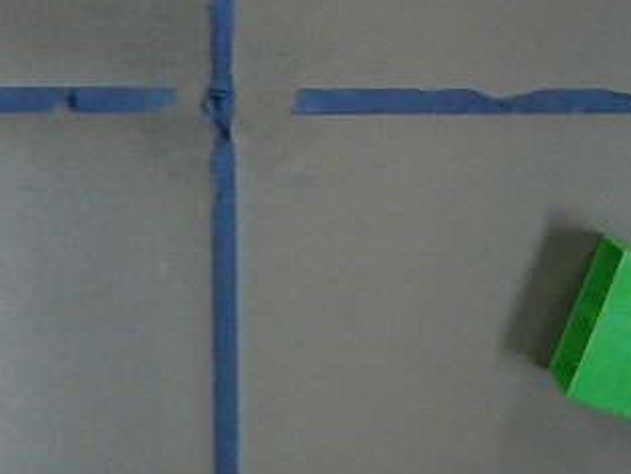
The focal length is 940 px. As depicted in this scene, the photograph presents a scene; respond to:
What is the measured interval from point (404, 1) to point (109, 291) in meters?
0.165

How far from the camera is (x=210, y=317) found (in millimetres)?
392

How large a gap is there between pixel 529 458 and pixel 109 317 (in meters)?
0.184

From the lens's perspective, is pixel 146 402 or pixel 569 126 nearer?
pixel 569 126

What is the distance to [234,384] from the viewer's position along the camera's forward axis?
39.7 centimetres

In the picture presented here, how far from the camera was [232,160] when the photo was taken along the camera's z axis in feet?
1.246

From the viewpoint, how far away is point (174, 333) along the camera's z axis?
394 millimetres

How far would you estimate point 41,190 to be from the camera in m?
0.385

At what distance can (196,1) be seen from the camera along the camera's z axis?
36.8cm

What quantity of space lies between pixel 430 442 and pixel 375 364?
0.137 ft

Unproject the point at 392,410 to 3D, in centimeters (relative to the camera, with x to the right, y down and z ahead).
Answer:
(3.2, 7.2, 39.7)

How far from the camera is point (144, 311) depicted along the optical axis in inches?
15.47

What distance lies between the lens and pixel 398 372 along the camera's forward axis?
15.51 inches

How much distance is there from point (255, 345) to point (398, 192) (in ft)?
0.281

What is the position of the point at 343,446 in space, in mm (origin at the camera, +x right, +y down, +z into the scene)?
(12, 87, 401)

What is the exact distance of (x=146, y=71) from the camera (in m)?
0.374

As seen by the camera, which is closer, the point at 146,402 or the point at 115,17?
the point at 115,17

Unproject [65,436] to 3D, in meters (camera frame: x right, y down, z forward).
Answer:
(-0.100, 0.080, 0.404)

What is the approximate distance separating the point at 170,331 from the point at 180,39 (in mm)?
117
